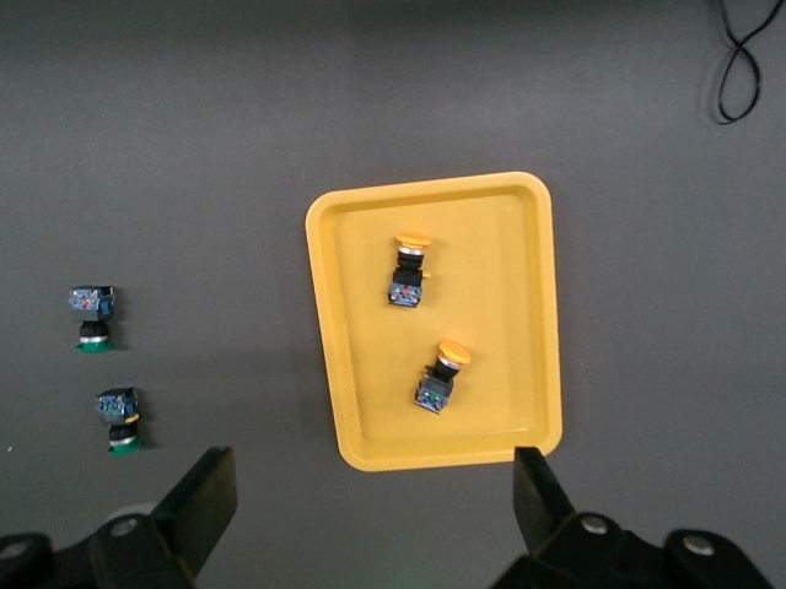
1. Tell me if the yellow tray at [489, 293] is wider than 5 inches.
yes
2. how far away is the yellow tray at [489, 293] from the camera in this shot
~0.554 meters
